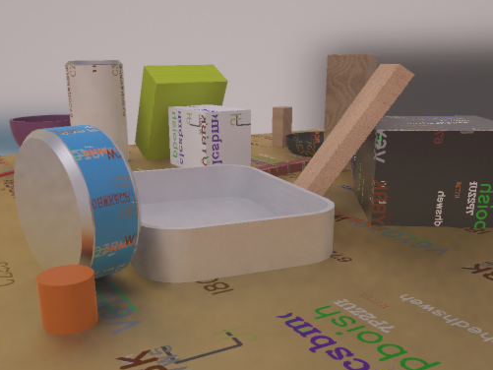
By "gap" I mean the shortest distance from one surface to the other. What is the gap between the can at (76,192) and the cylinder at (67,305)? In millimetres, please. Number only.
7
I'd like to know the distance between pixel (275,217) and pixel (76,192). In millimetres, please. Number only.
113
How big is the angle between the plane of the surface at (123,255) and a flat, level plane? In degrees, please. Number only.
58
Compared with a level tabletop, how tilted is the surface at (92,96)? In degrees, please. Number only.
90
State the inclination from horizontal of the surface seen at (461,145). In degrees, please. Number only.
90
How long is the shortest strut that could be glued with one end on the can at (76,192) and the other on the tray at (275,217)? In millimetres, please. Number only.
7
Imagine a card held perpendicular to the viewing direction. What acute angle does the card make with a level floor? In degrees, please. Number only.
78
